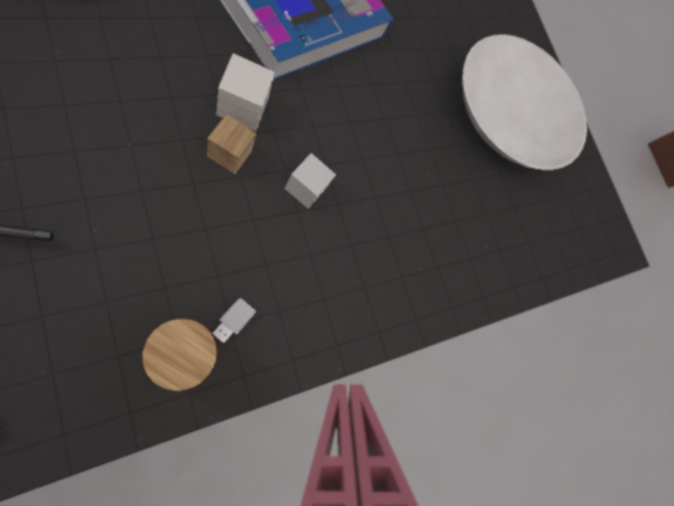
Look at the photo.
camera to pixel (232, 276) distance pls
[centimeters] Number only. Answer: 32.7
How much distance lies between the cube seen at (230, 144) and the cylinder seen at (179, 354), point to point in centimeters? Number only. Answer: 18.4
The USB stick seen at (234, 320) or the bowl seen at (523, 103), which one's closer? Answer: USB stick
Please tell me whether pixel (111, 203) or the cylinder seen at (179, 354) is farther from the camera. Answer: pixel (111, 203)
